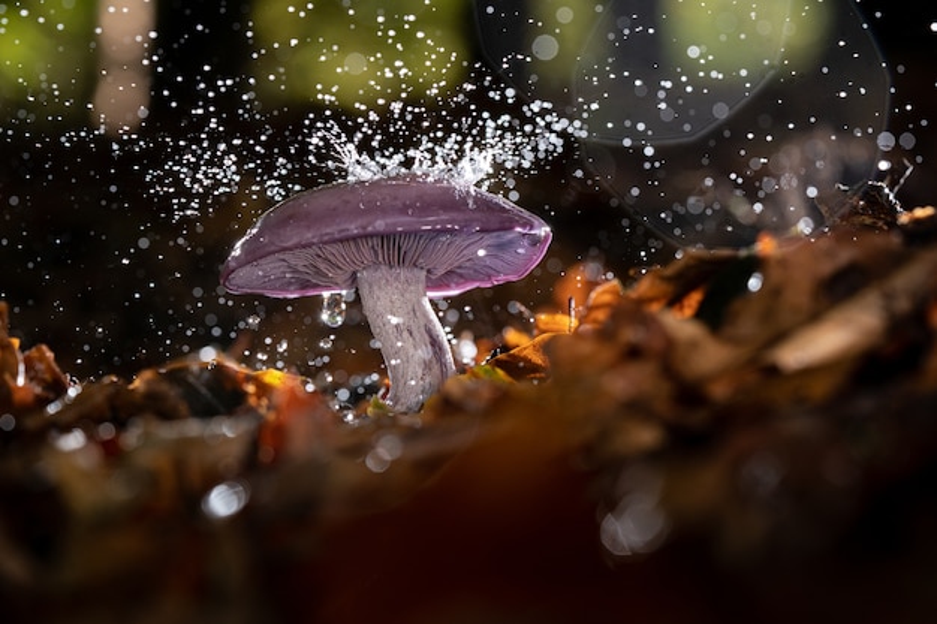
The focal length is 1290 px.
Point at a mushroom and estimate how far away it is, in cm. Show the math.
Pixel: (389, 261)
Edge pixels: (228, 258), (536, 264)
Size in the image = √((536 − 228)² + (264 − 258)²) = 308 px
Physical size ≈ 7.4 cm
Distance from the camera = focal length × physical size ÷ size in the image = 1290 × 7.4 ÷ 308 = 31.0 cm
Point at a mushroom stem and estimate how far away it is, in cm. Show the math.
Pixel: (406, 332)
Edge pixels: (385, 267), (425, 398)
Size in the image = √((425 − 385)² + (398 − 267)²) = 137 px
Physical size ≈ 3.4 cm
Distance from the camera = focal length × physical size ÷ size in the image = 1290 × 3.4 ÷ 137 = 32.0 cm
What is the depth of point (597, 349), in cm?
15.4
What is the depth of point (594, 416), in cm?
14.8
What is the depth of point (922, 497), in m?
0.142
